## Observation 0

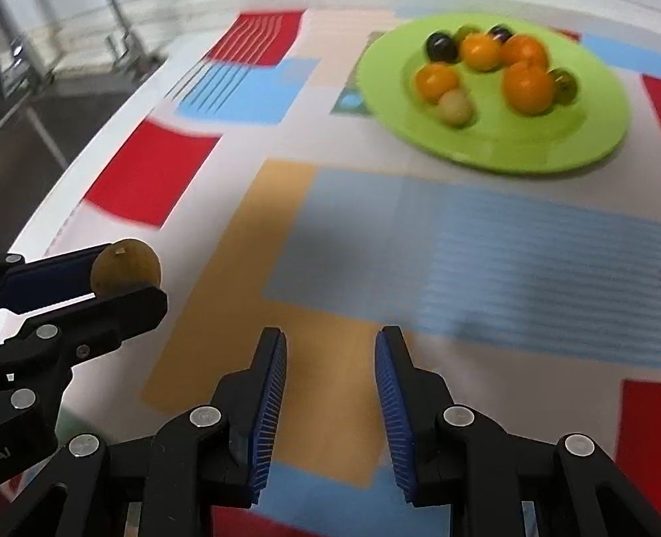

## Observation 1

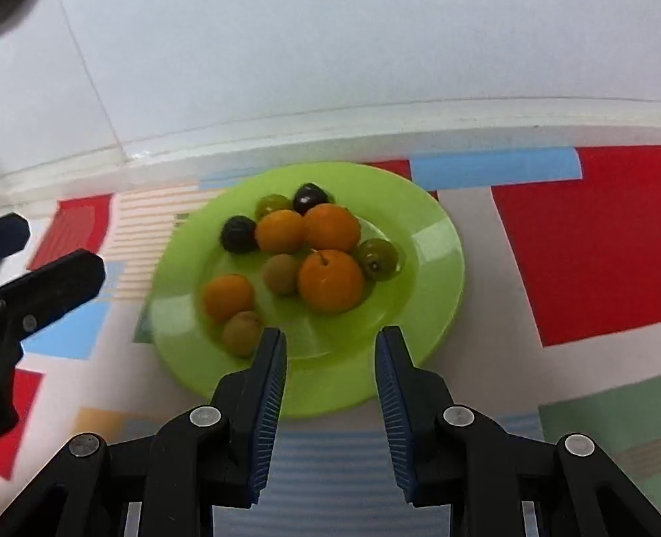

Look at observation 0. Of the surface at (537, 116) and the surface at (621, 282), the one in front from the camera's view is the surface at (621, 282).
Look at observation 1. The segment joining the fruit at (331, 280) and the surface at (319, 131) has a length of 6.2in.
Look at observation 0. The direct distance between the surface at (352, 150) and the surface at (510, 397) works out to 7.4in.
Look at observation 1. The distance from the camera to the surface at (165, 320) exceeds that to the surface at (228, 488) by 7.7in.
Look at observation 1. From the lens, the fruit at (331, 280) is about 9.6in away.
